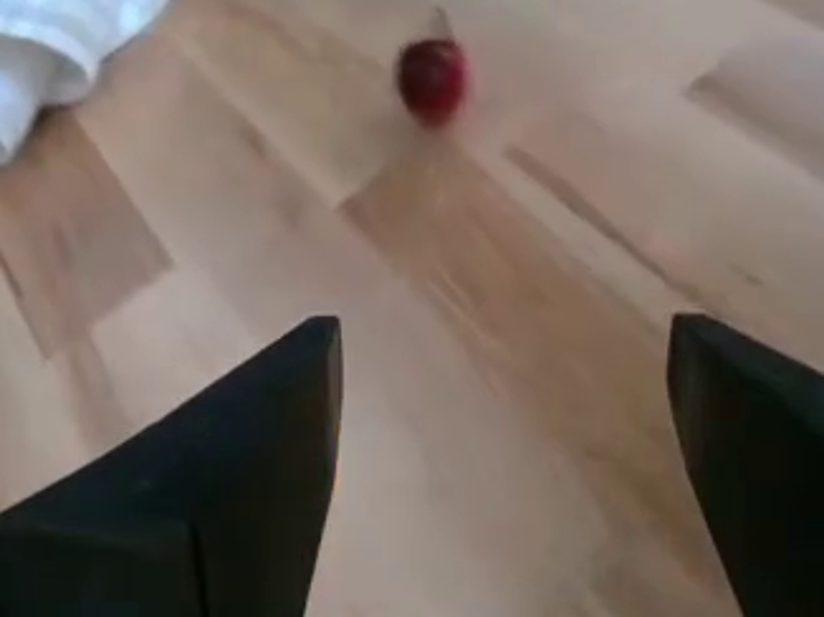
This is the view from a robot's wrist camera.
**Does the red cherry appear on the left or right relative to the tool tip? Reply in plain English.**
Left, as far as I can tell.

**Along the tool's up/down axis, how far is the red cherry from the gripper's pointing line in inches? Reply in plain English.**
A correction of 0.4 inches up.

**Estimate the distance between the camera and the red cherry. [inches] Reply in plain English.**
Maybe 9.1 inches.

